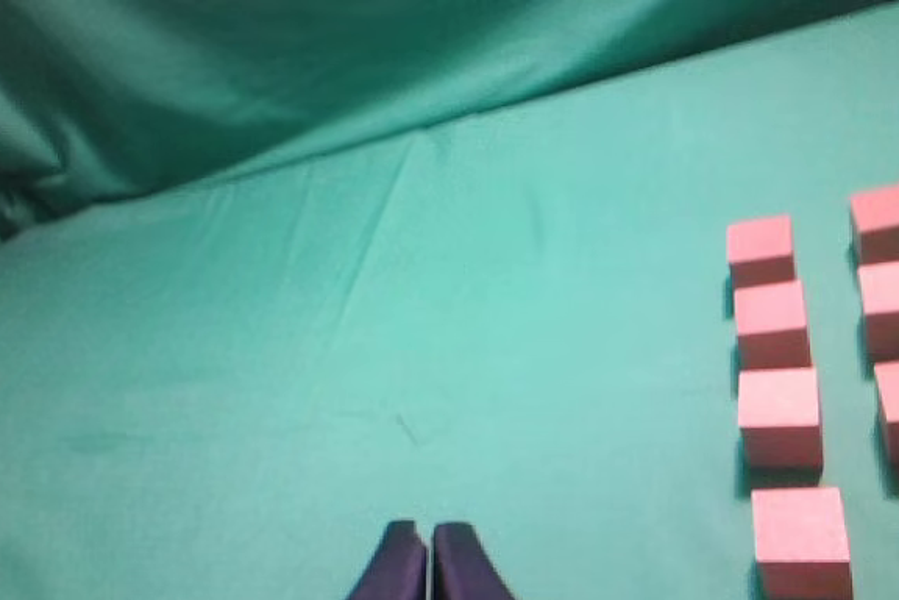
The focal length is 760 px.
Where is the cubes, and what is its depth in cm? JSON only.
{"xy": [778, 419], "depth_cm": 31.3}
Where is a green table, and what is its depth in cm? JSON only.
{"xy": [241, 471], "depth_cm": 46.9}
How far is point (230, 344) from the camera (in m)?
0.581
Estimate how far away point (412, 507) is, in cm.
39.4
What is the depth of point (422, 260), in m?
0.548
